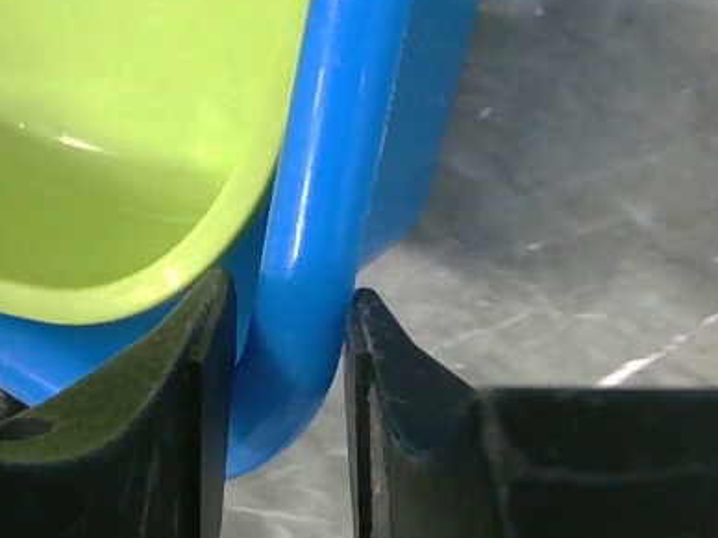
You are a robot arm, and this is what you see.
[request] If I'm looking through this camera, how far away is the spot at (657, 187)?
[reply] about 22.2 centimetres
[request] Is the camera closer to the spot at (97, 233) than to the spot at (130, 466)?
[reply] no
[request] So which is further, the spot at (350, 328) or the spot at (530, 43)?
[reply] the spot at (530, 43)
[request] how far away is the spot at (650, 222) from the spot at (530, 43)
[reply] about 6.7 centimetres
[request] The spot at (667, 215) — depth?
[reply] about 22.2 centimetres
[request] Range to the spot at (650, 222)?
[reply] about 22.5 centimetres
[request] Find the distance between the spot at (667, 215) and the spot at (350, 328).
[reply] about 13.8 centimetres
